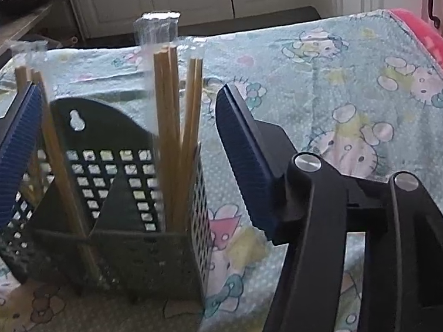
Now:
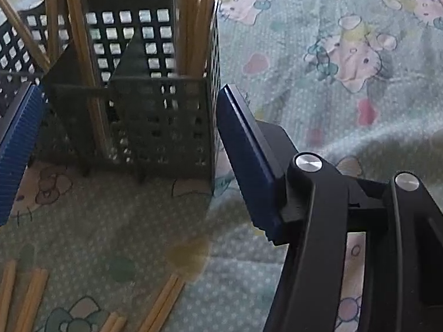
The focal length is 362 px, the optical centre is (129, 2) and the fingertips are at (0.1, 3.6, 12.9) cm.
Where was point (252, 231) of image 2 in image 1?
out of view
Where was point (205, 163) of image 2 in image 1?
[194, 286]
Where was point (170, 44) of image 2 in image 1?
[154, 180]
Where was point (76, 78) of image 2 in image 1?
[61, 215]
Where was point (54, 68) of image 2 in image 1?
[39, 206]
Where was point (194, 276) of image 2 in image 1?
out of view
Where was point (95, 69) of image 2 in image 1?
[81, 203]
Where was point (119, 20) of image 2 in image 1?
[100, 158]
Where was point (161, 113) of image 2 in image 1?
[146, 257]
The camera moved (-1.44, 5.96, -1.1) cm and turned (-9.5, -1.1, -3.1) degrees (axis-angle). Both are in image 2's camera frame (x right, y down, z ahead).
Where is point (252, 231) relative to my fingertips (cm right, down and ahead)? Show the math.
In image 1: out of view, so can't triangulate
Depth by eye ≈ 20.1 cm
Right of the camera ≈ 8.4 cm
Down from the camera ≈ 15.8 cm
From the fingertips = (right, down, depth) − fingertips = (8.4, 15.8, 20.1) − (0.1, 3.6, 12.9) = (8.3, 12.2, 7.2) cm
Between the fingers? no
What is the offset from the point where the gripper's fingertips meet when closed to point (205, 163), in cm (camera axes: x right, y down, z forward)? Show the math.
In image 1: (194, 286)
Lens distortion: too large to triangulate
Depth by eye ≈ 23.9 cm
Right of the camera ≈ 5.5 cm
Down from the camera ≈ 11.7 cm
From the fingertips = (right, down, depth) − fingertips = (5.5, 11.7, 23.9) − (0.1, 3.6, 12.9) = (5.4, 8.1, 11.0) cm
Between the fingers? no
